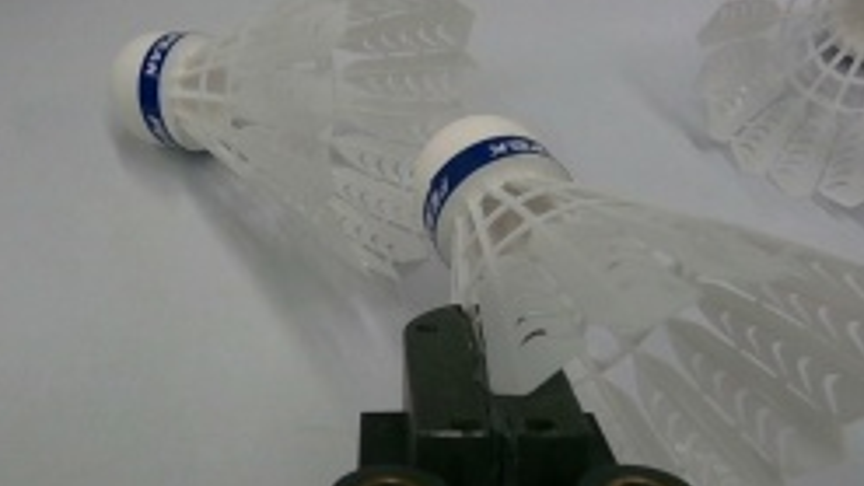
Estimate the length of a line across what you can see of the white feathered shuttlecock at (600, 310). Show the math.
Physical size ≈ 7.1 cm
Edges: (434, 243), (859, 415)
Size in the image = √((859 - 434)² + (415 - 243)²) = 458 px
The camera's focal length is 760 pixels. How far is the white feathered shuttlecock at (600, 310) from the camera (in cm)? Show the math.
Distance = focal length × physical size / size in the image = 760 × 7.1 / 458 = 11.8 cm
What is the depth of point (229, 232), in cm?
17.2
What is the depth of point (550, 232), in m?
0.105
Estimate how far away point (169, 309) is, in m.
0.160
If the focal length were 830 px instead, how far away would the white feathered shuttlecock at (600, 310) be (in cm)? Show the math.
Distance = focal length × physical size / size in the image = 830 × 7.1 / 458 = 12.9 cm
